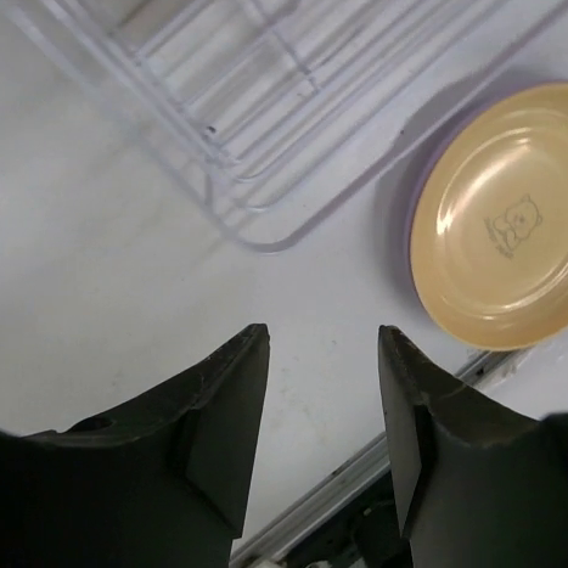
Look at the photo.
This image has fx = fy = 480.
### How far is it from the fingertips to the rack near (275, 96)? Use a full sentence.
The Euclidean distance from the gripper fingertips to the rack near (275, 96) is 181mm.

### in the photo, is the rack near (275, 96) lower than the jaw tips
No.

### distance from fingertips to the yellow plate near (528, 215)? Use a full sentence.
Measured from the fingertips, the yellow plate near (528, 215) is 266mm away.

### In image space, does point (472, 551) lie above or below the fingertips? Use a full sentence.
Point (472, 551) appears below the fingertips in the image.

